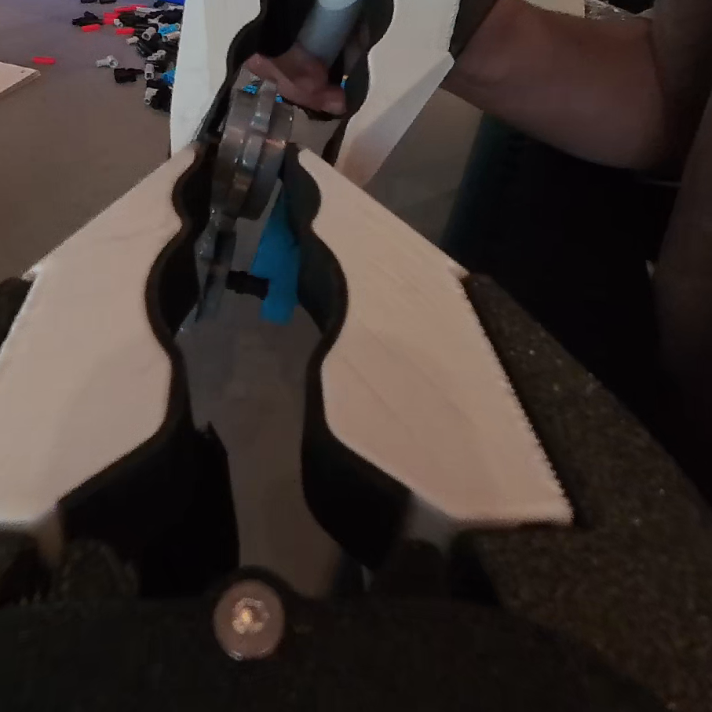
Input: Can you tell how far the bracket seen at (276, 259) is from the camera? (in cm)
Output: Estimated at 15.6 centimeters.
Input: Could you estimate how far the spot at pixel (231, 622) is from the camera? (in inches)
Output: I'd say 2.3 inches.
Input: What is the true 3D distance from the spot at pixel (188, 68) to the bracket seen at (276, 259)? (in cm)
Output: Close to 5.5 centimeters.
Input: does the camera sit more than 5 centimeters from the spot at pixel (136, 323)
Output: yes
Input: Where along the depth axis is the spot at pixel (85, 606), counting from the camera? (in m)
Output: Roughly 0.055 meters from the viewpoint.
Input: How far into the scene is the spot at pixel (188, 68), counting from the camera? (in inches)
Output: That's 5.8 inches.
